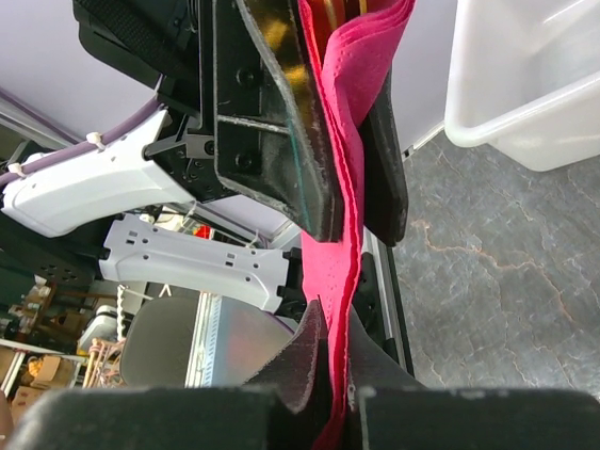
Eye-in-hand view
**Distance the end effector must still advance to draw level with the pink wrap @ [360, 48]?**
~22mm

**sideways offset the pink wrap @ [360, 48] vs gripper**
right 7mm

